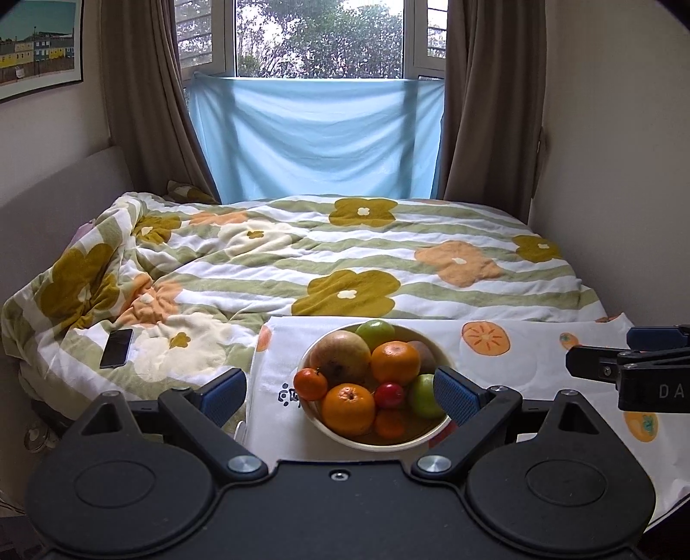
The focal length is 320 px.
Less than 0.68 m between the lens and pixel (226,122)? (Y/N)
N

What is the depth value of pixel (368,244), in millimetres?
1079 mm

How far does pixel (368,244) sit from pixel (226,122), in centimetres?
105.3 cm

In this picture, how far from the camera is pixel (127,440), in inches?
2.4 in

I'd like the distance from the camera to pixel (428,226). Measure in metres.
1.182 m

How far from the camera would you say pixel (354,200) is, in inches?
52.7 in

